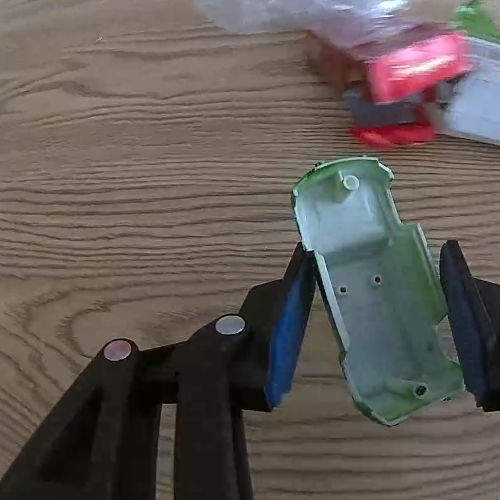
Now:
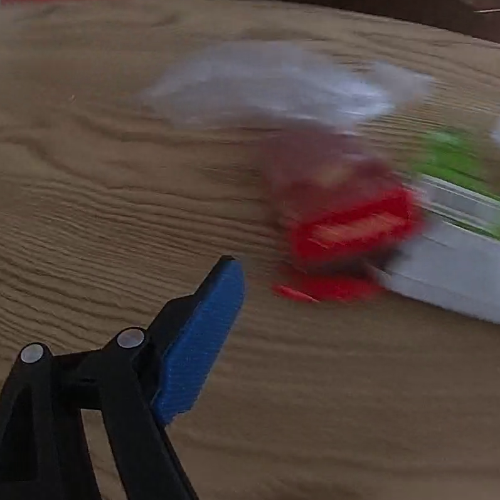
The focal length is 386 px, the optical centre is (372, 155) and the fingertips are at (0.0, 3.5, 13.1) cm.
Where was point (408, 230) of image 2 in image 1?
[461, 67]
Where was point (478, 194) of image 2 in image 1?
out of view
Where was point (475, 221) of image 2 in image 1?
out of view
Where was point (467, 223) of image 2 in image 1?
out of view
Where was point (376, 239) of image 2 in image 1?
[438, 73]
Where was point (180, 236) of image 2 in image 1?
[250, 121]
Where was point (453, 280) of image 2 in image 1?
out of view
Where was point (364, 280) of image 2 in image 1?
[423, 126]
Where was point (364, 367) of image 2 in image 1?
[441, 200]
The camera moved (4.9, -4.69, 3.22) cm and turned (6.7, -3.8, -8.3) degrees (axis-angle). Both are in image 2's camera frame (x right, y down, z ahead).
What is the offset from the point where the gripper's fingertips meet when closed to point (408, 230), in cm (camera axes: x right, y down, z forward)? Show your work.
Same point in image 1: (461, 67)
Lens distortion: small
Without the rotation = (461, 67) rotated by (-6.7, 3.8, 8.3) degrees = (495, 128)
Shift in y = 128 − 230 = -102 px
Pixels from centre = 128 − 155 = -27 px
Depth = (focal length × move down − pixels from centre × move ahead) ÷ shift = (386 × (-4.69) − (-27) × 3.22) ÷ (-102) = (-1810.34 − (-86.94)) ÷ (-102) = -1723.4 ÷ (-102) = 16.9 cm
Right of the camera = (x − centre x) × depth ÷ focal length = (408 − 372) × 16.9 ÷ 386 = 1.6 cm
Down from the camera = (y − centre y) × depth ÷ focal length = (230 − 155) × 16.9 ÷ 386 = 3.3 cm
From the fingertips = (right, down, depth) − fingertips = (1.6, 3.3, 16.9) − (0.0, 3.5, 13.1) = (1.6, -0.2, 3.8) cm
Would the fingertips close on that exact spot? no
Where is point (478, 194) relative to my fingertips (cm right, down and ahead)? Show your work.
Same point in image 1: out of view, so can't triangulate
Depth ≈ 18.5 cm
Right of the camera = (x − centre x) × depth ÷ focal length = (478 − 372) × 18.5 ÷ 386 = 5.1 cm
Down from the camera = (y − centre y) × depth ÷ focal length = (194 − 155) × 18.5 ÷ 386 = 1.9 cm
From the fingertips = (right, down, depth) − fingertips = (5.1, 1.9, 18.5) − (0.0, 3.5, 13.1) = (5.1, -1.6, 5.4) cm
Would the fingertips close on that exact spot? no
